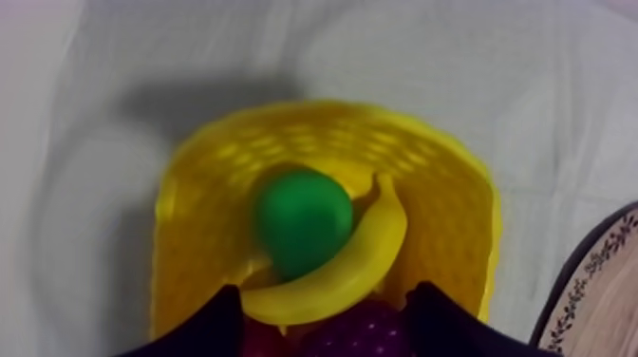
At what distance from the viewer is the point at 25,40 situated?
0.283 m

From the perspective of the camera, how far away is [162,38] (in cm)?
31.6

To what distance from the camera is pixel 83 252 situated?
1.034 ft

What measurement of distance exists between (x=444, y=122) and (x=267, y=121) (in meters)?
0.164

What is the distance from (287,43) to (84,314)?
343mm

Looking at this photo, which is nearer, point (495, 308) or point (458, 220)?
point (458, 220)

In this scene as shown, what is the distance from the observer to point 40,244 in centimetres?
31.9

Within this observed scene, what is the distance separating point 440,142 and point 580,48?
25.5cm

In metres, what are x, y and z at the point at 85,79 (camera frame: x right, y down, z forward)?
(-0.246, -0.109, 0.322)

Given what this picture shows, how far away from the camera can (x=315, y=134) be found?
0.739 ft

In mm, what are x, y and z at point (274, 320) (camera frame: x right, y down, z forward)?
(-30, 95, 238)

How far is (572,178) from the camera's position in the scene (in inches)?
11.38

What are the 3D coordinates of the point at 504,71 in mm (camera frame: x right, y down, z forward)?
(172, -102, 298)

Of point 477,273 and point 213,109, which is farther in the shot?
point 213,109

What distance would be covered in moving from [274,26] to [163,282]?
232 millimetres

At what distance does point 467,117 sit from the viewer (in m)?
0.297

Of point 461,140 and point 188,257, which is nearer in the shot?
point 188,257

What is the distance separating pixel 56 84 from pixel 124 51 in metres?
0.100

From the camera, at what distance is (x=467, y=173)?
198mm

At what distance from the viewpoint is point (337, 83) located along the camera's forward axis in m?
0.303

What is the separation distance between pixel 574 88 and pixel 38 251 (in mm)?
593
